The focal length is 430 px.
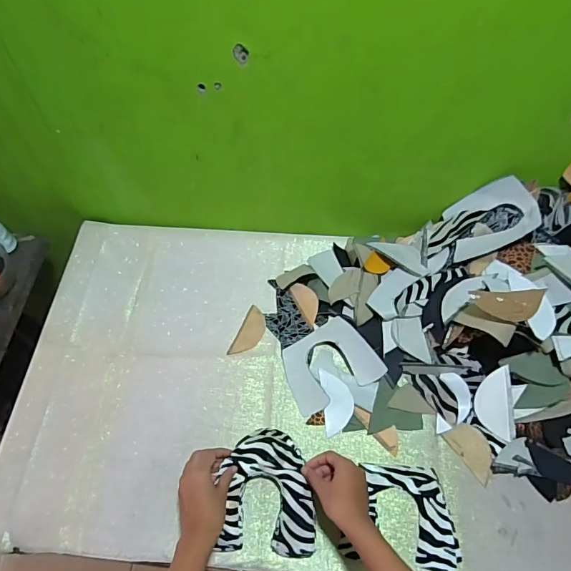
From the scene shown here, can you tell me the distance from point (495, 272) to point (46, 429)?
0.748m

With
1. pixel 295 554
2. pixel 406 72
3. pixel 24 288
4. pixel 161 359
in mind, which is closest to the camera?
pixel 295 554

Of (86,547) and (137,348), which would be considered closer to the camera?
(86,547)

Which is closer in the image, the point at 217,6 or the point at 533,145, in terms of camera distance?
the point at 217,6

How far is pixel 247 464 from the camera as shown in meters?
0.592

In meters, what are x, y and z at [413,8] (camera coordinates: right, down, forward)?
(0.148, -0.319, 0.565)

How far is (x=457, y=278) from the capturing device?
707 mm

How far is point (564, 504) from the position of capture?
23.29 inches

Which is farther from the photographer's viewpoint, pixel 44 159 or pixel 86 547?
pixel 44 159

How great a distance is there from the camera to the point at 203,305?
78.4 cm

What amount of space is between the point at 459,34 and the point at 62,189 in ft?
2.291

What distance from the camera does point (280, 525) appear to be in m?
0.553

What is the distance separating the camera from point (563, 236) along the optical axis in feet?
2.283

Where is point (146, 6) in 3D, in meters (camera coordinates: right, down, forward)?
(-0.169, -0.328, 0.557)

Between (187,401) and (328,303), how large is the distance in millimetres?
296

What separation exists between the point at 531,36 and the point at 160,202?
608 millimetres

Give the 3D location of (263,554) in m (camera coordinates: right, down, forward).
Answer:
(-0.031, 0.376, 0.549)

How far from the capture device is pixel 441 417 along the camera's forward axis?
655 millimetres

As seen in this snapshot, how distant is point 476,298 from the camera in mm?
630

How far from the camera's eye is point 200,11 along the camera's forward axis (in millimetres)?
553

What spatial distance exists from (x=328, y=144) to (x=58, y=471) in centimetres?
66.9

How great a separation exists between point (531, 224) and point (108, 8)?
2.106 ft

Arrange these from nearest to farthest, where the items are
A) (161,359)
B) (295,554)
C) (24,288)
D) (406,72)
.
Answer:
(295,554) → (406,72) → (161,359) → (24,288)
